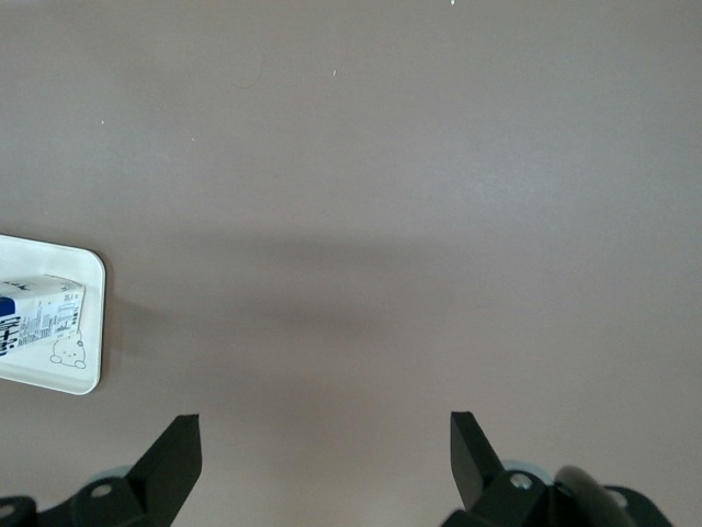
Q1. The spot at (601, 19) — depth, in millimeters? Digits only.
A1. 463

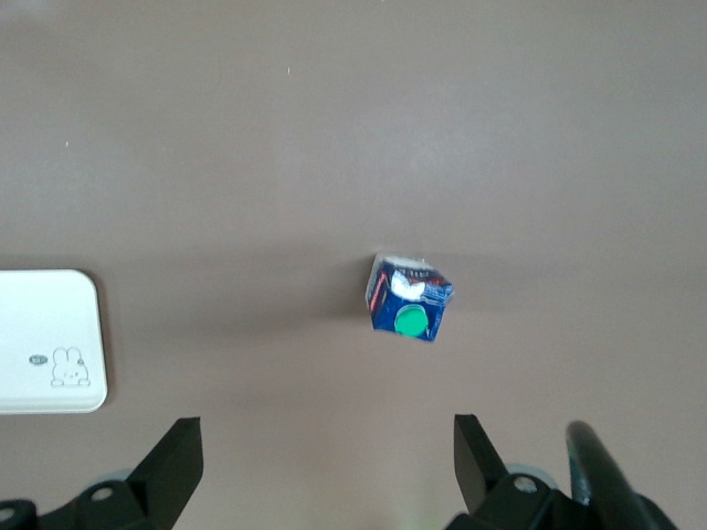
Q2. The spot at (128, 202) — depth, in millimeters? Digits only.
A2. 605

